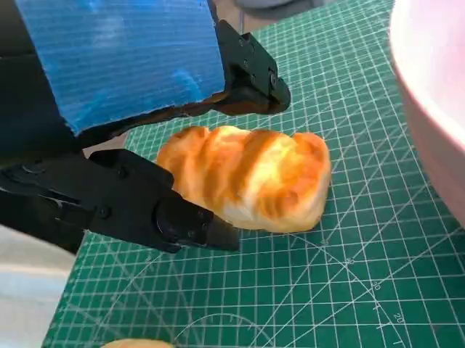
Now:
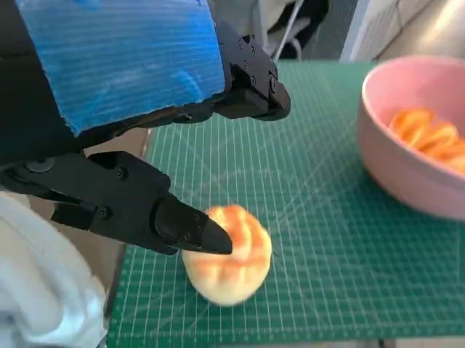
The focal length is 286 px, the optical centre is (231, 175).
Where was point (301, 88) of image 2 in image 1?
[343, 42]
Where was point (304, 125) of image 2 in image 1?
[343, 107]
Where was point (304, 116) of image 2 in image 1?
[346, 90]
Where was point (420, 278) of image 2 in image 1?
out of view
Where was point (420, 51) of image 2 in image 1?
out of view
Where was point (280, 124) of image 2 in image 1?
[300, 116]
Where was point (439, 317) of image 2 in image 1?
out of view
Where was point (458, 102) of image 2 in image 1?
out of view
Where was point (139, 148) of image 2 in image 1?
hidden
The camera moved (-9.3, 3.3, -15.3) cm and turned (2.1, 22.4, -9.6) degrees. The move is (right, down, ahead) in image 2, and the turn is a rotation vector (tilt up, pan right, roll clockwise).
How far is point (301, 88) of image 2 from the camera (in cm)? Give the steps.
Match in image 1: (343, 42)
Lens distortion: small
With the camera's turn undone = (343, 42) rotated by (-2.1, -22.4, 9.6) degrees = (243, 74)
Parallax in x = 243 - 301 = -58 px
Pixels from centre = 243 - 231 = 12 px
Depth = (focal length * move right - pixels from centre * move ahead) / parallax = (286 * (-9.3) - 12 * (-15.3)) / (-58) = (-2659.8 - (-183.6)) / (-58) = -2476.2 / (-58) = 42.7 cm
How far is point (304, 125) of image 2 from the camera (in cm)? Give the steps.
Match in image 1: (343, 107)
Lens distortion: small
With the camera's turn undone = (343, 107) rotated by (-2.1, -22.4, 9.6) degrees = (234, 132)
Parallax in x = 234 - 304 = -70 px
Pixels from centre = 234 - 231 = 3 px
Depth = (focal length * move right - pixels from centre * move ahead) / parallax = (286 * (-9.3) - 3 * (-15.3)) / (-70) = (-2659.8 - (-45.9)) / (-70) = -2613.9 / (-70) = 37.3 cm
